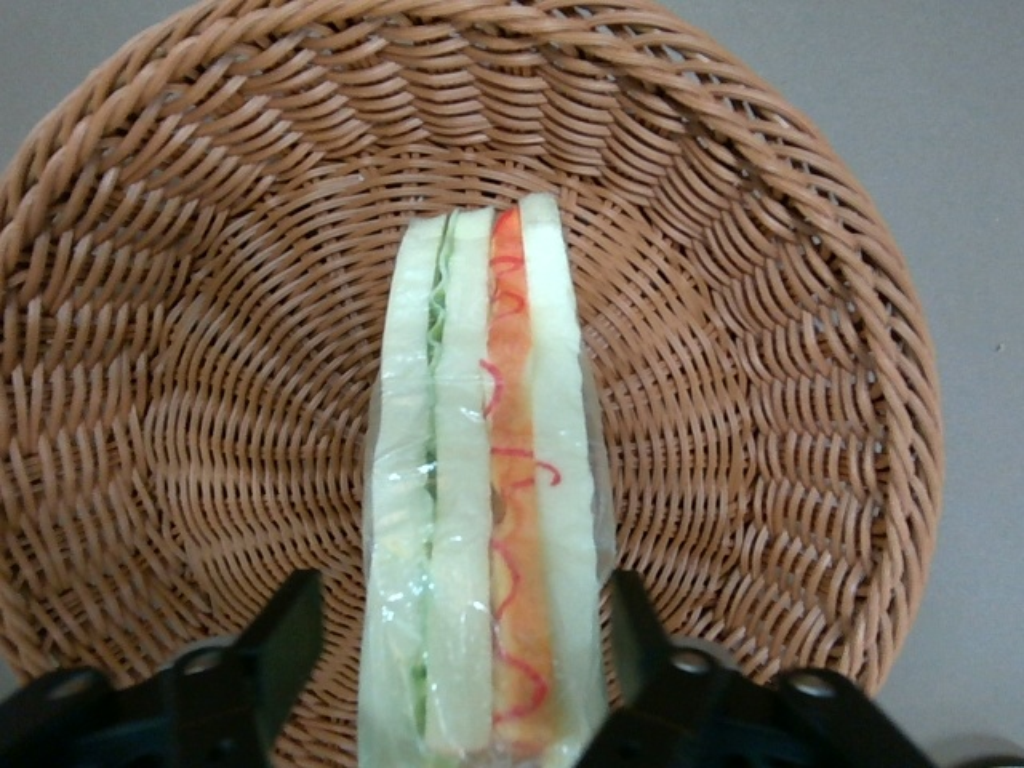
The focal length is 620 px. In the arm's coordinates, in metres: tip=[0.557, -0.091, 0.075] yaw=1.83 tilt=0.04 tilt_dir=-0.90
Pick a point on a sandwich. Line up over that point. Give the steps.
Sandwich: at (480, 480)
Going straight down, the gripper lands at: (470, 591)
Offset right in the image ≈ 0.006 m
Offset up in the image ≈ 0.037 m
Image right, in the arm's axes = (cos(yaw), sin(yaw)) = (cos(1.83), sin(1.83)) = (-0.256, 0.967)
Image up, in the arm's axes = (-sin(yaw), cos(yaw)) = (-0.967, -0.256)
Move = offset right * image right + offset up * image up = 0.006 * (-0.256, 0.967) + 0.037 * (-0.967, -0.256) = (-0.037, -0.004) m
Goal = tip + move = (0.557, -0.091) + (-0.037, -0.004) = (0.520, -0.095) m
Distance to move = sqrt((-0.037)^2 + (-0.004)^2) = 0.037 m
Already lined up (within 0.02 m)? 0.037 >= 0.02, so no
